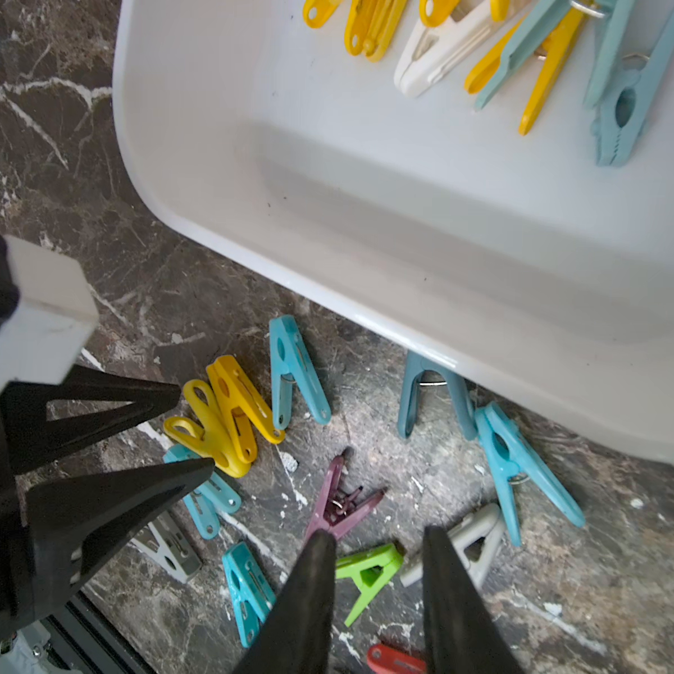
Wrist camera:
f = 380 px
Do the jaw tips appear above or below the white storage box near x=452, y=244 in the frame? Below.
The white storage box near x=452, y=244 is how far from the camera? 16.4 cm.
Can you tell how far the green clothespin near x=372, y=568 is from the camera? 19.7 cm.
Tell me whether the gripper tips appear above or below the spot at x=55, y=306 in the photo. Below.
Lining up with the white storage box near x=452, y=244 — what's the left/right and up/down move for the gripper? Right by 3.2 cm; up by 4.7 cm.
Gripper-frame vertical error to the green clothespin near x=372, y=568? Down by 10.2 cm.
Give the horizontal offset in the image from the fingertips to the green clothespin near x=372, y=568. Left by 0.3 cm.
